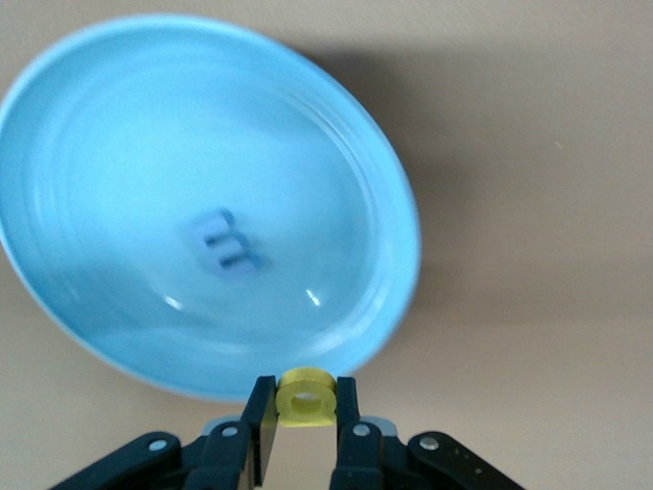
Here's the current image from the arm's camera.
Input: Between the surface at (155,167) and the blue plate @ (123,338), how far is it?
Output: About 0.104 m apart.
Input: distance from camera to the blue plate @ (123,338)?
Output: It's 0.226 m away.
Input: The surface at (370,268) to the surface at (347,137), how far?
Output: Estimated: 0.068 m.
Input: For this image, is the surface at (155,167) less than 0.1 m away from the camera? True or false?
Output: false
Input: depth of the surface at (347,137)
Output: 0.168 m or so.
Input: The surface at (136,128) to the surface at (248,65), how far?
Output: 0.062 m
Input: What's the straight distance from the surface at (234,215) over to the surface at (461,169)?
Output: Around 0.113 m.
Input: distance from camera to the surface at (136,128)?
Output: It's 0.177 m away.
